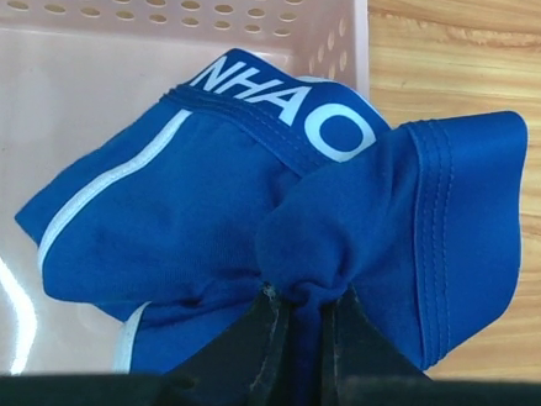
### Work out how far the surface at (515, 11) is from the camera's viewpoint. I need it in cm.
31

### How far is the surface at (62, 17) from where the picture was taken in cm?
26

### Between the surface at (403, 302) and the surface at (254, 395), which is at greater depth?
surface at (403, 302)

